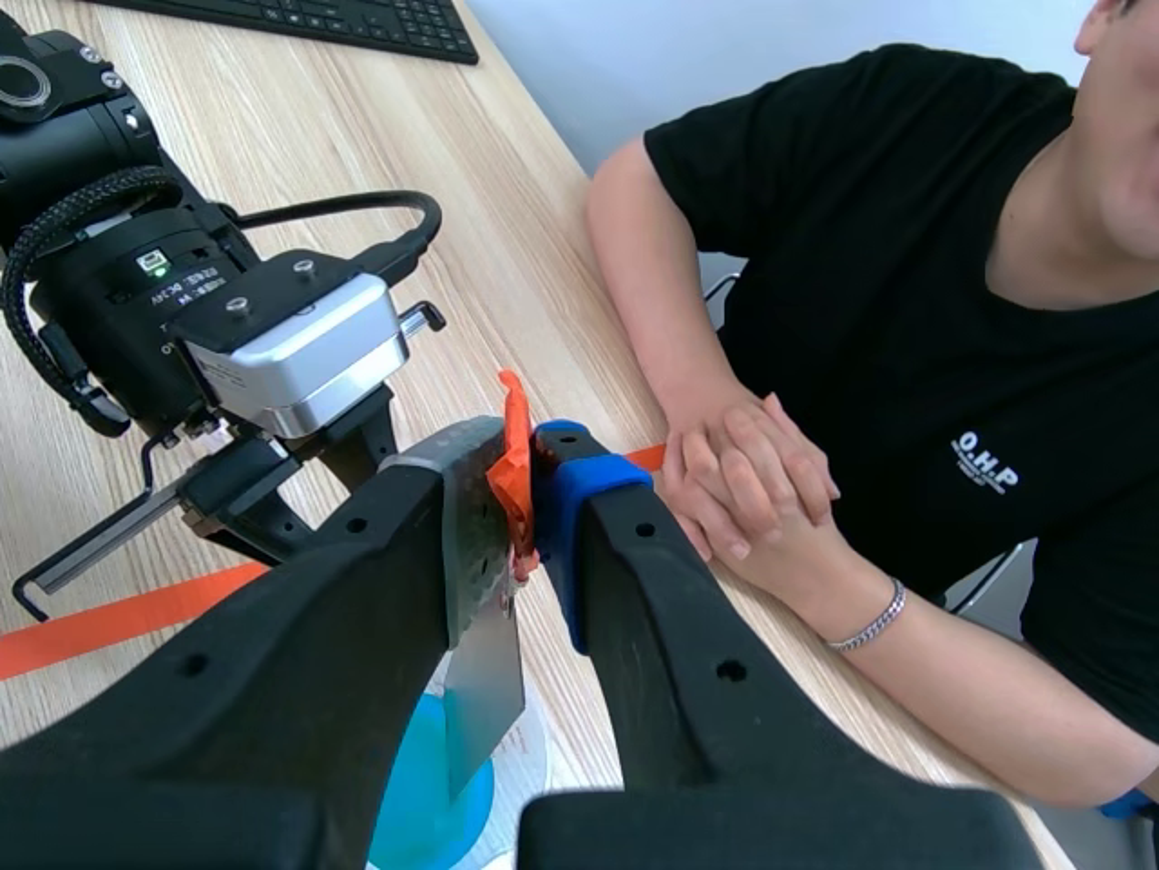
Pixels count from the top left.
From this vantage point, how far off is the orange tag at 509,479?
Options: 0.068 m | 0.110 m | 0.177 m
0.110 m
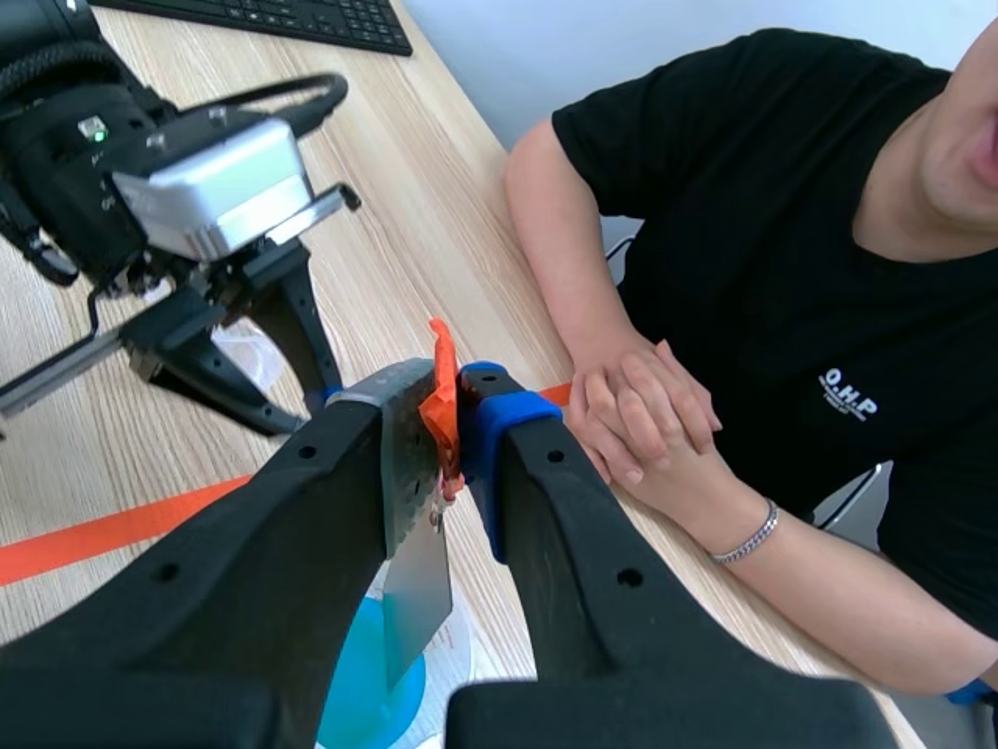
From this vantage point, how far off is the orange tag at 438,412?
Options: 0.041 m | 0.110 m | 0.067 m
0.110 m
